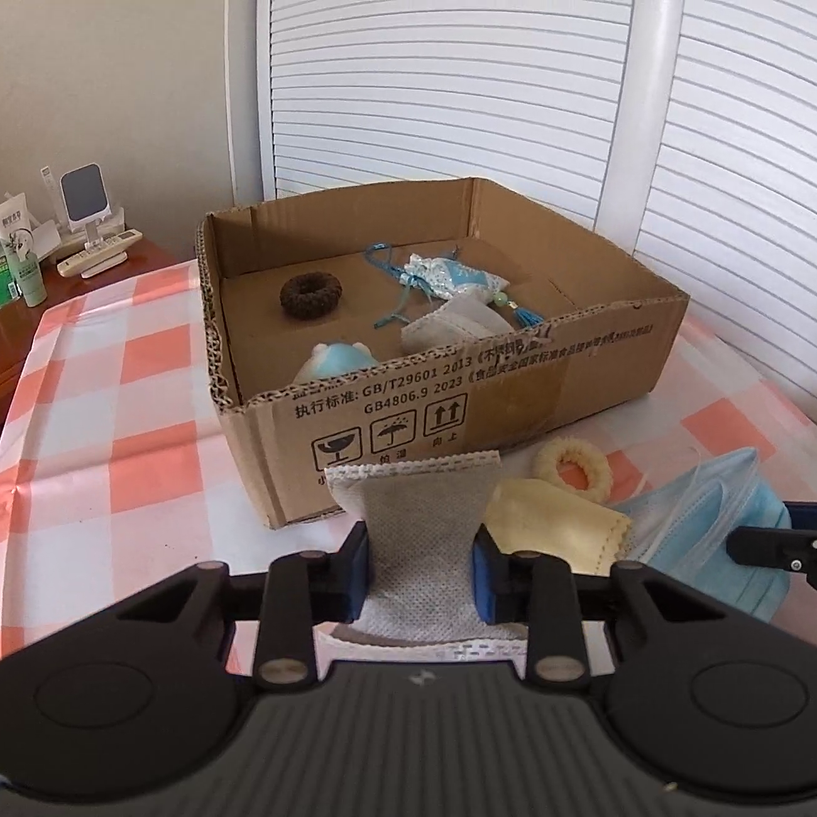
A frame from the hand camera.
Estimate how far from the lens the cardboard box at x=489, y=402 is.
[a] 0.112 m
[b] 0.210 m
b
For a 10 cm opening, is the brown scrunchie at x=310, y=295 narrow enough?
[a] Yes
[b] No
a
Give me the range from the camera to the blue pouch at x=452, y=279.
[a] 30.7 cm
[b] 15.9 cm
a
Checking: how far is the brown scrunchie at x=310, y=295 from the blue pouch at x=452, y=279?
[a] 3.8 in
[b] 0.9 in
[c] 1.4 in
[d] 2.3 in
a
